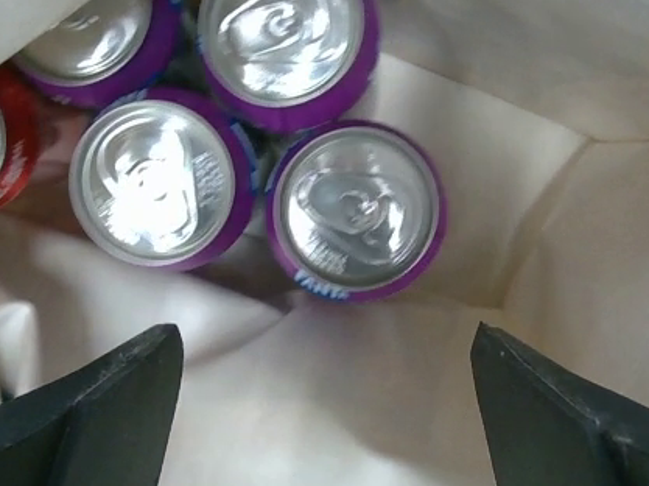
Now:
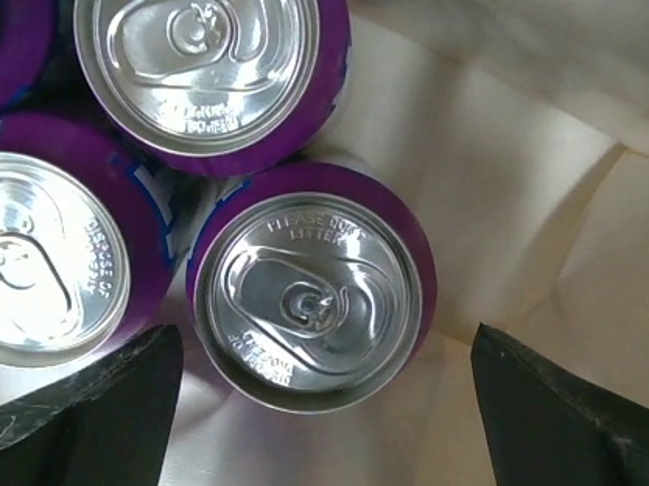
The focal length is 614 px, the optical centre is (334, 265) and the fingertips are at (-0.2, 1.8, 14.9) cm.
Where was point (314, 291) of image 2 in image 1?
[360, 199]
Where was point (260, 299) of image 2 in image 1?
[322, 205]
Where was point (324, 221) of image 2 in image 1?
[367, 148]
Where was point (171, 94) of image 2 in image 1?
[262, 67]
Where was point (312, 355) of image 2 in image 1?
[359, 248]
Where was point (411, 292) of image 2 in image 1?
[429, 201]
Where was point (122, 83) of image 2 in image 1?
[227, 62]
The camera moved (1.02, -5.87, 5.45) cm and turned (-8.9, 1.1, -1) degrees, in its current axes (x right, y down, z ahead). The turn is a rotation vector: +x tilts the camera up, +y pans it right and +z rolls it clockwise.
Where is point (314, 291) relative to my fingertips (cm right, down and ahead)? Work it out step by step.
Match in image 1: (360, 199)
Lens distortion: small
With the camera's turn undone = (360, 199) rotated by (8.9, -1.1, 1) degrees = (351, 101)
Disparity in y = 101 - 291 = -190 px
Pixels from centre = 101 - 265 = -164 px
Depth = (focal length * move down - pixels from centre * move ahead) / disparity = (614 * (-5.87) - (-164) * 5.45) / (-190) = (-3604.18 - (-893.8)) / (-190) = -2710.38 / (-190) = 14.3 cm
Right of the camera = (x - centre x) * depth / focal length = (314 - 334) * 14.3 / 614 = -0.5 cm
Down from the camera = (y - centre y) * depth / focal length = (291 - 265) * 14.3 / 614 = 0.6 cm
Offset = (right, down, depth) - fingertips = (-0.5, 0.6, 14.3) - (-0.2, 1.8, 14.9) = (-0.3, -1.2, -0.6) cm
Between the fingers? maybe
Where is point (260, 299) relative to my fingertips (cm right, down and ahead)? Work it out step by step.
Match in image 1: (322, 205)
Lens distortion: small
With the camera's turn undone = (322, 205) rotated by (8.9, -1.1, 1) degrees = (312, 106)
Disparity in y = 106 - 299 = -193 px
Pixels from centre = 106 - 265 = -159 px
Depth = (focal length * move down - pixels from centre * move ahead) / disparity = (614 * (-5.87) - (-159) * 5.45) / (-193) = (-3604.18 - (-866.55)) / (-193) = -2737.63 / (-193) = 14.2 cm
Right of the camera = (x - centre x) * depth / focal length = (260 - 334) * 14.2 / 614 = -1.7 cm
Down from the camera = (y - centre y) * depth / focal length = (299 - 265) * 14.2 / 614 = 0.8 cm
Offset = (right, down, depth) - fingertips = (-1.7, 0.8, 14.2) - (-0.2, 1.8, 14.9) = (-1.5, -1.0, -0.7) cm
Between the fingers? maybe
